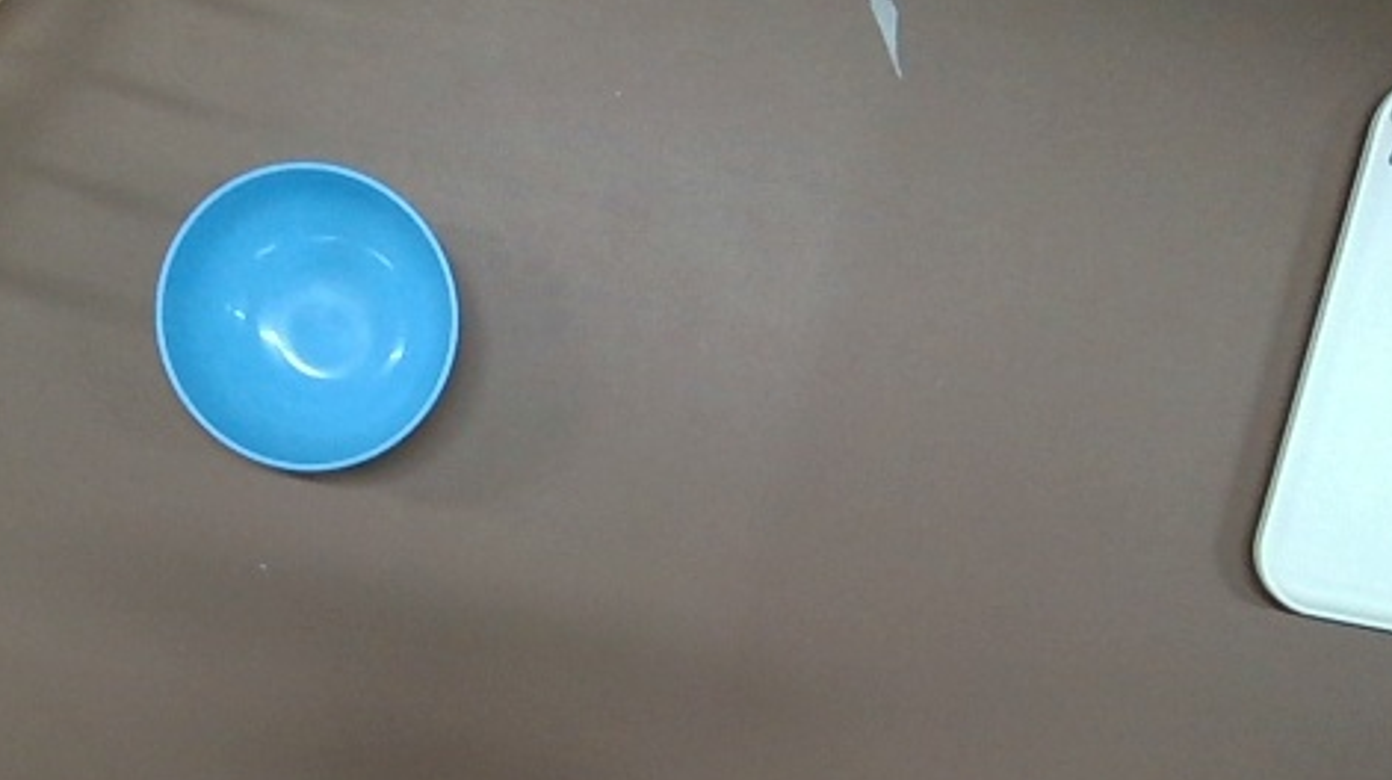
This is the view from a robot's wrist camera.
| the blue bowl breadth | 0.132 m |
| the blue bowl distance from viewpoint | 0.537 m |
